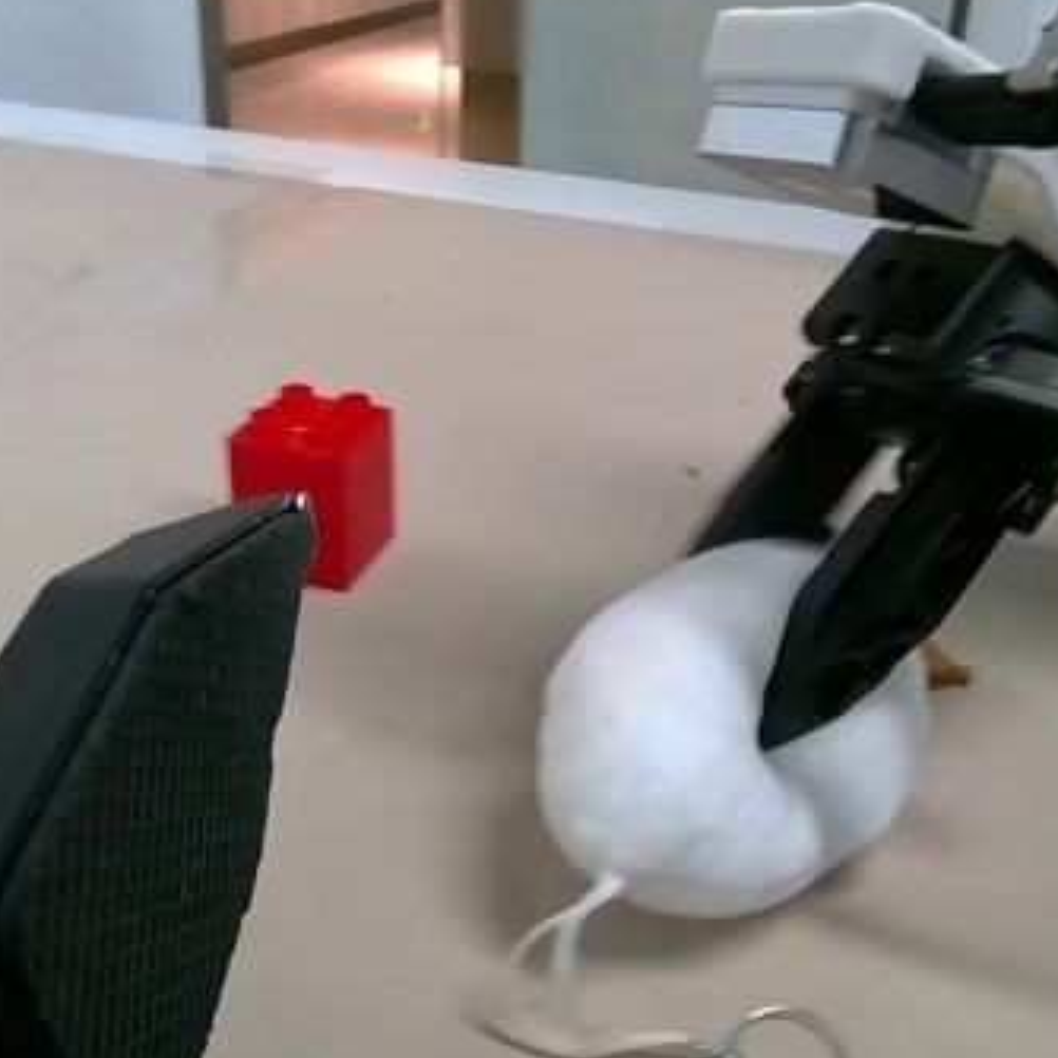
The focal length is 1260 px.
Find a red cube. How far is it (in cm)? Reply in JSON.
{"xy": [308, 445], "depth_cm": 28.9}
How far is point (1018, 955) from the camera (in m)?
0.216
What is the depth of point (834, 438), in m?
0.261
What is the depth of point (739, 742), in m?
0.206
